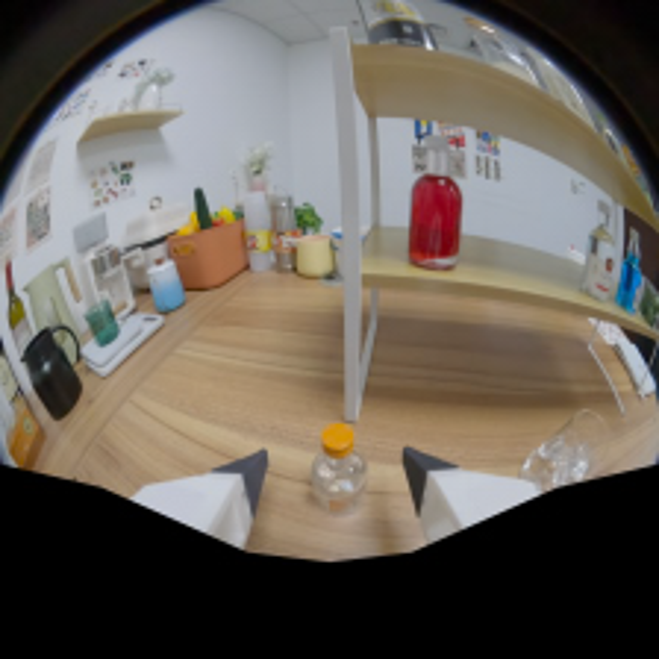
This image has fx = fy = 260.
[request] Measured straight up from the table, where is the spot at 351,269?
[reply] It's 6.4 inches up.
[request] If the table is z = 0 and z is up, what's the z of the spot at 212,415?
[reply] Its height is 0.0 inches.
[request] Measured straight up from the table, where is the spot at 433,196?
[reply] It's 8.3 inches up.
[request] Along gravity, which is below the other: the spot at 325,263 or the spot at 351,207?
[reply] The spot at 325,263 is lower.
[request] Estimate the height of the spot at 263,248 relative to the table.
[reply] It's 2.6 inches up.
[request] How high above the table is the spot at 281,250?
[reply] It's 2.5 inches up.
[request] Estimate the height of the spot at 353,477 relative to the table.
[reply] It's 2.5 inches up.
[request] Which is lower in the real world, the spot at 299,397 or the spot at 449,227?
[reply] The spot at 299,397 is lower.
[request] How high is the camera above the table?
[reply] It's 8.5 inches up.
